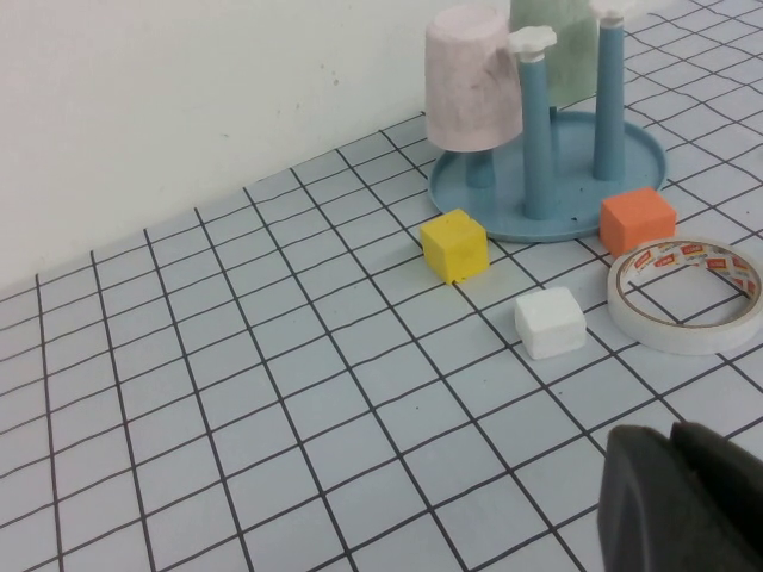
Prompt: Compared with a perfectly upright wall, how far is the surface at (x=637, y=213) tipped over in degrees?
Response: About 87°

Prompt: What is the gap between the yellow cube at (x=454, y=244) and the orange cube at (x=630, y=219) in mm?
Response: About 78 mm

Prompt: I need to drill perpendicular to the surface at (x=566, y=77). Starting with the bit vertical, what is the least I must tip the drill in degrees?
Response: About 86°

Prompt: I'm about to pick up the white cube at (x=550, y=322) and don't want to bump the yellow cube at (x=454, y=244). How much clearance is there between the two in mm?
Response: About 67 mm

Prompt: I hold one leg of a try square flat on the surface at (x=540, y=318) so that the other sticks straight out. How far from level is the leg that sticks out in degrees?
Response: About 85°

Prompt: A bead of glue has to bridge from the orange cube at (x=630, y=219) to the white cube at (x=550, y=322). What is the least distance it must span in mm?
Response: About 64 mm

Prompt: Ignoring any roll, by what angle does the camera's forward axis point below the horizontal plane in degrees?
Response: About 38°

